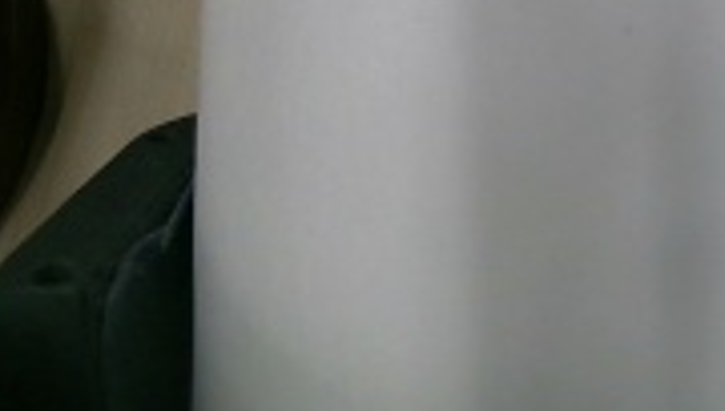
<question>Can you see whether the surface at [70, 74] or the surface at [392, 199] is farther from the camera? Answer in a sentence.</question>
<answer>The surface at [70, 74] is further.</answer>
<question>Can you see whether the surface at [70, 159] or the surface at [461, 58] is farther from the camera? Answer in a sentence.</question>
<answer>The surface at [70, 159] is further.</answer>
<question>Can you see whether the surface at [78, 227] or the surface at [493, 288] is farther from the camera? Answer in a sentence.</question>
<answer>The surface at [78, 227] is further.</answer>
